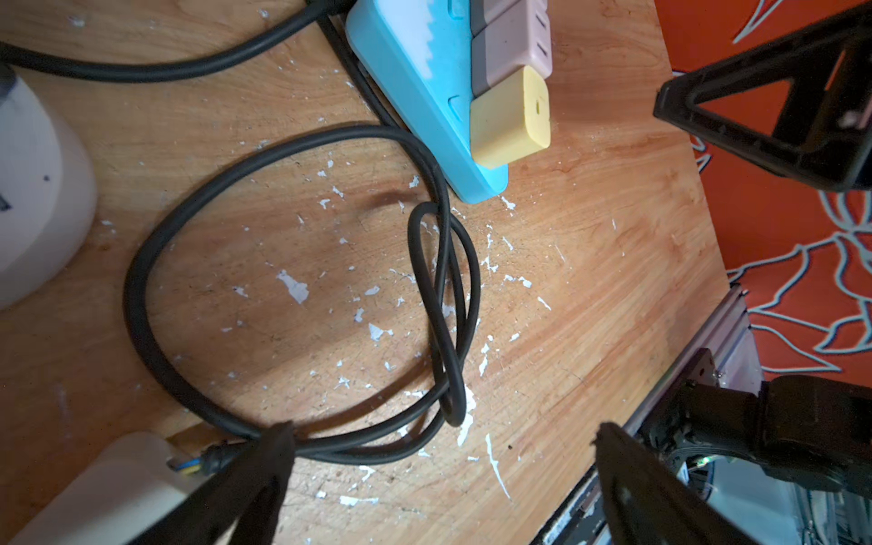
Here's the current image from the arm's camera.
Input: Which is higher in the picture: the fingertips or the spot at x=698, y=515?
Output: the fingertips
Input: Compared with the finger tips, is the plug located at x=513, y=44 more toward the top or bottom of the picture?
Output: top
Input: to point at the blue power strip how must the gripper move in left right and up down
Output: left 17 mm / up 116 mm
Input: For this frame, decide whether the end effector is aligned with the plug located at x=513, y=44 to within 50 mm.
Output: no
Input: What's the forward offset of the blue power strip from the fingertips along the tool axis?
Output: 144 mm
